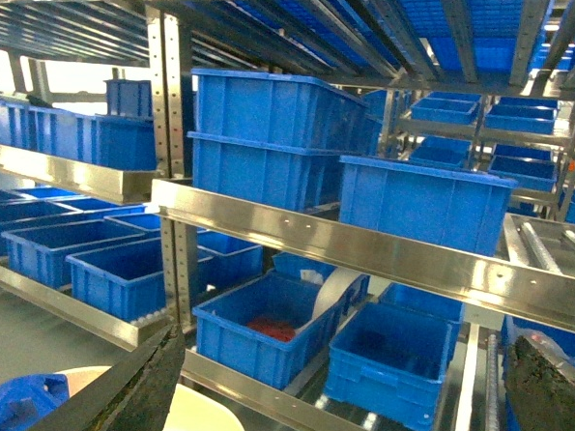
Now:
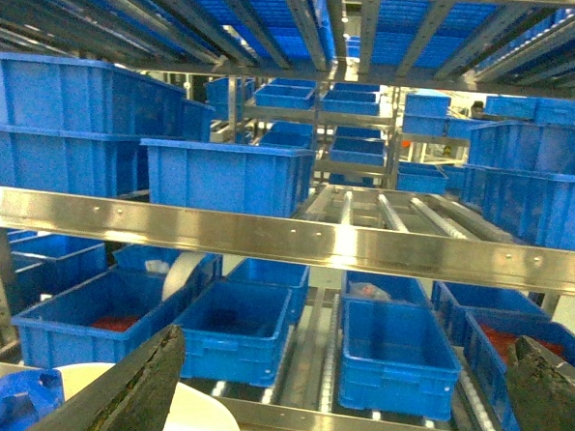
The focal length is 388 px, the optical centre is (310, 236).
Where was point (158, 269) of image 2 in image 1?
[311, 279]
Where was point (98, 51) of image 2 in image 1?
[285, 66]
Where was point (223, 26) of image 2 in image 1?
[420, 39]
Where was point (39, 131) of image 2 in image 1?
[245, 143]
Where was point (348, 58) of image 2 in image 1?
[555, 71]
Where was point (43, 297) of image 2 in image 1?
[208, 287]
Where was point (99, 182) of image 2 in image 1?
[290, 194]
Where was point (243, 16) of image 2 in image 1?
[456, 28]
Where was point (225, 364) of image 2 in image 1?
[381, 398]
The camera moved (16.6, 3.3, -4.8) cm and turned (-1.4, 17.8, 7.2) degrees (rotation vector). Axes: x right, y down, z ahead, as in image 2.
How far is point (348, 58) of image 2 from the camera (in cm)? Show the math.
Same point in image 1: (555, 71)
Lens distortion: small
With the camera's turn undone = (555, 71) rotated by (1.4, -17.8, -7.2) degrees = (392, 61)
Shift in x = 392 - 348 = 44 px
Pixels from centre = 392 - 310 = 82 px
Depth = (focal length × move right - pixels from centre × move ahead) / shift = (388 × 16.6 - 82 × (-4.8)) / 44 = (6440.8 - (-393.6)) / 44 = 6834.4 / 44 = 155.3 cm
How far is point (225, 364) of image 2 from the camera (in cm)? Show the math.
Same point in image 1: (381, 398)
Lens distortion: small
With the camera's turn undone = (381, 398) rotated by (1.4, -17.8, -7.2) degrees = (278, 382)
Shift in x = 278 - 225 = 53 px
Pixels from centre = 278 - 310 = -32 px
Depth = (focal length × move right - pixels from centre × move ahead) / shift = (388 × 16.6 - (-32) × (-4.8)) / 53 = (6440.8 - 153.6) / 53 = 6287.2 / 53 = 118.6 cm
